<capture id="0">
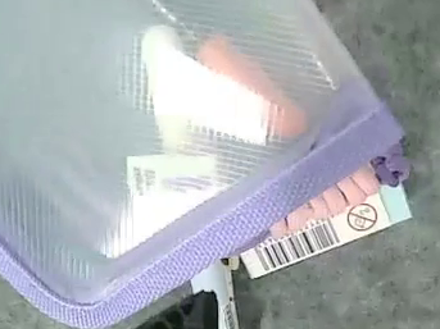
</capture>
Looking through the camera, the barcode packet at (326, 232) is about 19.4 centimetres away.
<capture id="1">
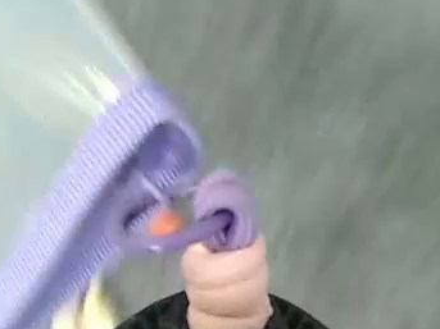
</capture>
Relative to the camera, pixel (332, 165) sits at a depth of 25.2 centimetres.
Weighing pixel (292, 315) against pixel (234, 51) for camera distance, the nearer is pixel (292, 315).
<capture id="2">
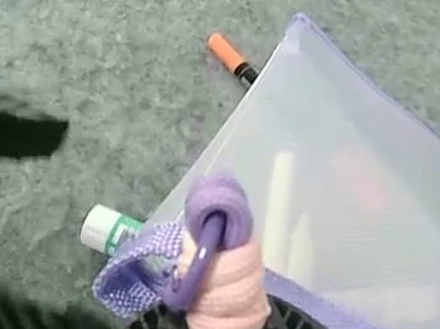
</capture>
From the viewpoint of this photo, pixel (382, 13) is 38.6 centimetres away.
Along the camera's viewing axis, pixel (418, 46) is 37.1 centimetres out.
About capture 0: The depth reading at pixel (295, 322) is 22.0 centimetres.
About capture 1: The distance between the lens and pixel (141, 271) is 25.2 centimetres.
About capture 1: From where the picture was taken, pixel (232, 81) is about 25.6 centimetres away.
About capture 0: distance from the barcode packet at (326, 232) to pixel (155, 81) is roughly 7.7 centimetres
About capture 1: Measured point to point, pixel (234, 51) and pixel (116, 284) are 11.3 centimetres apart.
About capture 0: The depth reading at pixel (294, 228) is 19.5 centimetres.
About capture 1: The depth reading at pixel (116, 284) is 25.2 centimetres.
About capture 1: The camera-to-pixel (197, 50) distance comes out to 25.7 centimetres.
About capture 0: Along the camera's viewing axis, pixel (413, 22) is 18.7 centimetres out.
